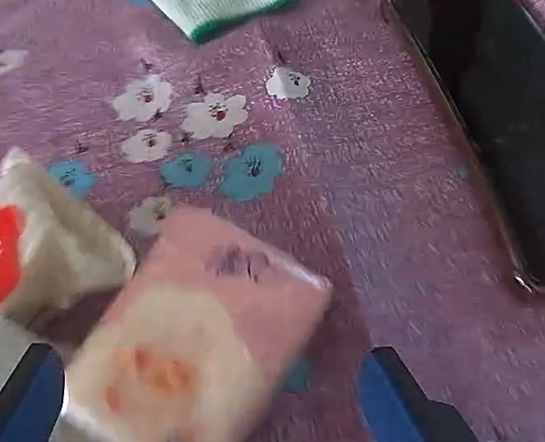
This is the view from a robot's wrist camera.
Would you say pixel column 534, row 198 sits under 90 millimeters away from the camera?
Answer: no
Could you work out the distance between pixel column 15, row 25 and pixel column 186, row 399 in millimeters? Just the number.
Answer: 238
I want to know how far pixel column 15, row 25 is from the camera. Report lengths in millimeters. Just the number.
Answer: 251
Which is closer to where the photo was taken from, pixel column 491, row 107 or pixel column 186, row 399?
Answer: pixel column 186, row 399
distance camera pixel column 269, row 147
Report lengths in millimeters. Just the number.
Answer: 199
Need depth of pixel column 479, row 140 from the camera. Report lengths in millimeters. Just the number.
Answer: 190
What is the depth value of pixel column 369, row 262 in millimeters? Just the number.
Answer: 176
